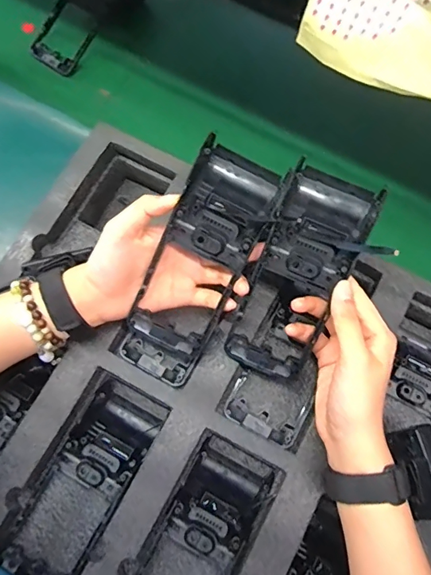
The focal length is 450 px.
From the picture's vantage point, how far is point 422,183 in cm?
72.3

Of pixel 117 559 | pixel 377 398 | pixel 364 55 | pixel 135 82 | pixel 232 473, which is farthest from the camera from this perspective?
pixel 135 82

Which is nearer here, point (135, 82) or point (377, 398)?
point (377, 398)

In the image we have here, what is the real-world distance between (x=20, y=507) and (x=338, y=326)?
1.068 feet

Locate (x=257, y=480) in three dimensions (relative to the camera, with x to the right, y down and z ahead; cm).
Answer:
(4.3, 19.4, 44.9)

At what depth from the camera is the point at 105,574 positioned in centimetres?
37.4

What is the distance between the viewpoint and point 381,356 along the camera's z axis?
0.338 meters

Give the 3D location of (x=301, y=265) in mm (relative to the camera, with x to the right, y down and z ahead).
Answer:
(70, -17, 364)

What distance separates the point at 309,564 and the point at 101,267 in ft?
1.060

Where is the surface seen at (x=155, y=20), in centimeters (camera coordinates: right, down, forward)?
(-8.5, -38.3, 65.5)

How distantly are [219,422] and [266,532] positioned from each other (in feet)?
0.326

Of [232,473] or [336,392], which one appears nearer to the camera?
[336,392]

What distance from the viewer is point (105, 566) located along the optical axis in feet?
1.231

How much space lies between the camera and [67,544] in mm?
401

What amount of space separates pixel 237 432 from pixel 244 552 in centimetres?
10.0

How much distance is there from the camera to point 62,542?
0.402 metres

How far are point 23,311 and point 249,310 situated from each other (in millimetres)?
204

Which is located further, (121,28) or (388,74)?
(121,28)

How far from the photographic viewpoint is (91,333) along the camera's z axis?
43.1cm

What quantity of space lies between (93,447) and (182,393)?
103 millimetres

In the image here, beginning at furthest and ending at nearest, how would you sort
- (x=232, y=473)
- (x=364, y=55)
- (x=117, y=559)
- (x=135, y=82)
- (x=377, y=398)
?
(x=135, y=82) > (x=232, y=473) > (x=117, y=559) > (x=377, y=398) > (x=364, y=55)

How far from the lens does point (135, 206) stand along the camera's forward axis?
1.188ft

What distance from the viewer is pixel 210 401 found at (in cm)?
40.9
